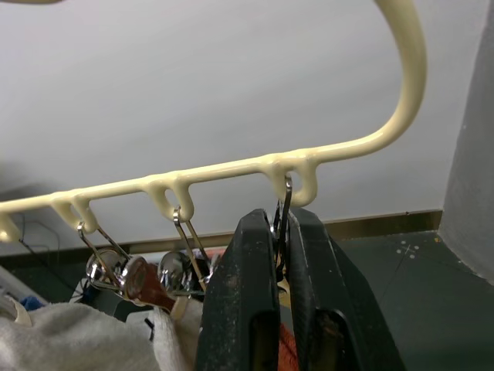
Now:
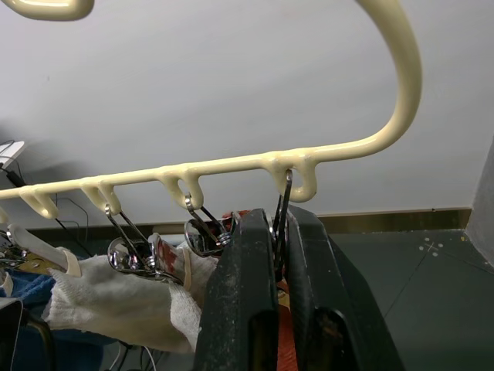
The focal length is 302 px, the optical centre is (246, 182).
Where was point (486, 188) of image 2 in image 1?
[454, 189]
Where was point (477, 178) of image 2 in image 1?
[445, 181]
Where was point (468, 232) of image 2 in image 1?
[441, 233]
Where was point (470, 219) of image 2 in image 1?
[441, 221]
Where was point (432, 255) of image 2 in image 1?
[409, 257]
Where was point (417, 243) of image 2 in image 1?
[394, 247]
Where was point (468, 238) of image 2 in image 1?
[441, 239]
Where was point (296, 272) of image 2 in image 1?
on the gripper
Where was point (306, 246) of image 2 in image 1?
on the gripper
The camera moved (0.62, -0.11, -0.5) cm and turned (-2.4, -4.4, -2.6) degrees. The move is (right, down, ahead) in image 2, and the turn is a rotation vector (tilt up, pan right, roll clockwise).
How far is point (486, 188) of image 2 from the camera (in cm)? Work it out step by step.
Same point in image 1: (454, 189)
Lens distortion: too large to triangulate
Estimated depth ≈ 84.6 cm
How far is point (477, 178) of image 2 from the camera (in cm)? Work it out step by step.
Same point in image 1: (445, 181)
Lens distortion: too large to triangulate
Estimated depth ≈ 87.7 cm
